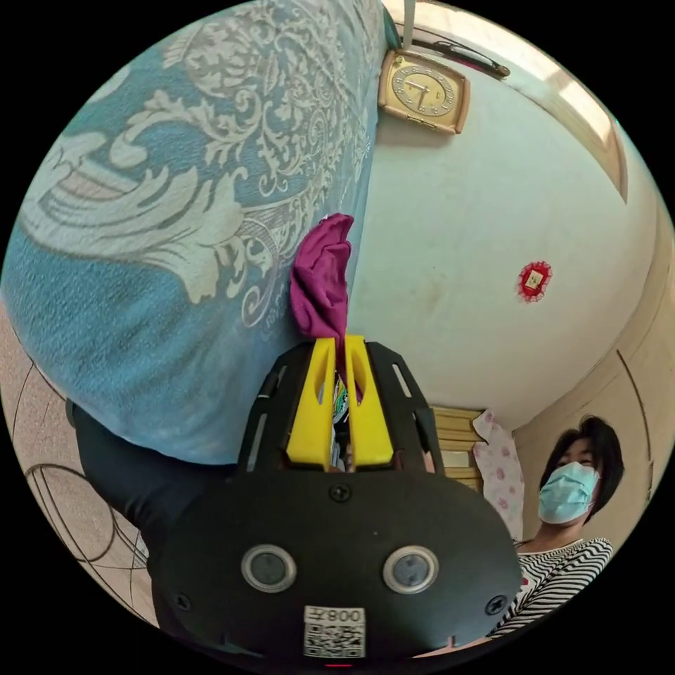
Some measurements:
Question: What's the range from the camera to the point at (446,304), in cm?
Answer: 105.7 cm

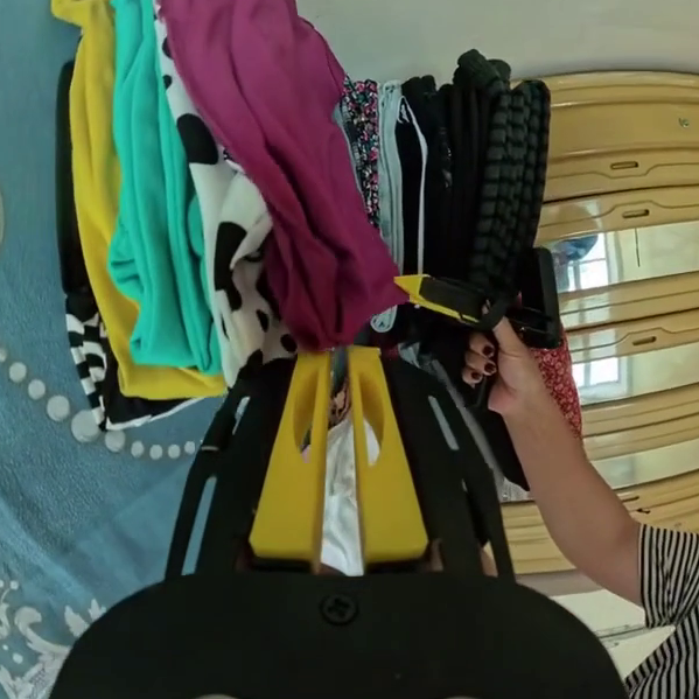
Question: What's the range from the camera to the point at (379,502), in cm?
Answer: 7.0 cm

